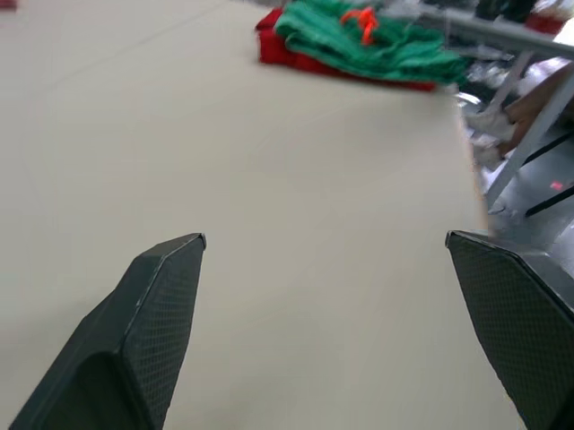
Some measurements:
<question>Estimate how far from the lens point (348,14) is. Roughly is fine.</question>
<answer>19 inches</answer>
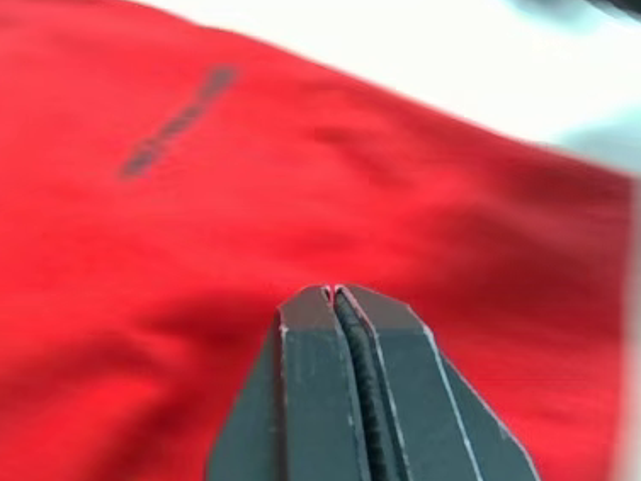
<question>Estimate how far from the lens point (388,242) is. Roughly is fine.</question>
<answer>7 inches</answer>
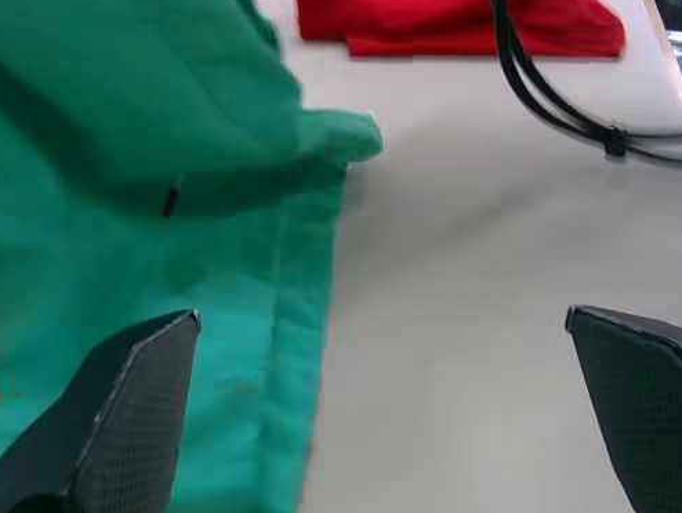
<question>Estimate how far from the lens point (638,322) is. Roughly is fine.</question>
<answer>3 inches</answer>
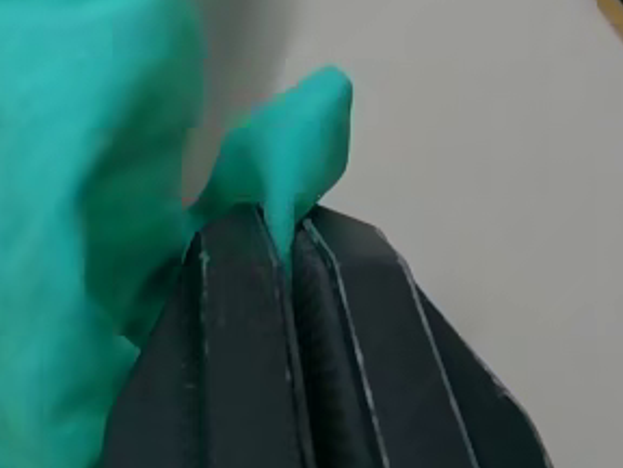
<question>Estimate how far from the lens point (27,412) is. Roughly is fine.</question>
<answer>3 inches</answer>
